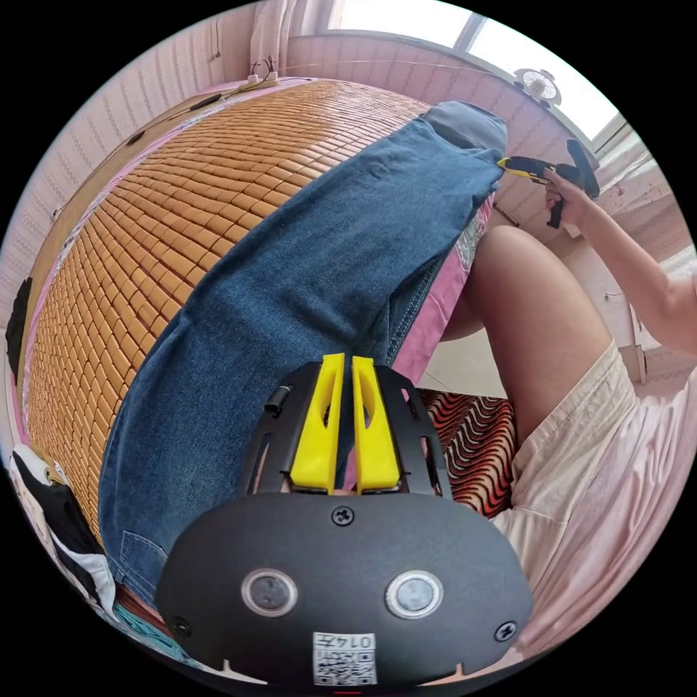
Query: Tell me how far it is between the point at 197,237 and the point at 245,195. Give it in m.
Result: I get 0.11 m.
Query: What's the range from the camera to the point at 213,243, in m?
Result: Depth: 0.24 m.
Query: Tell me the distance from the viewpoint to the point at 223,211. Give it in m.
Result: Depth: 0.24 m.
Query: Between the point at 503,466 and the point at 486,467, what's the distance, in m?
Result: About 0.03 m, straight-line.
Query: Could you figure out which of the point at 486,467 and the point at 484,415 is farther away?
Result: Farther: the point at 484,415
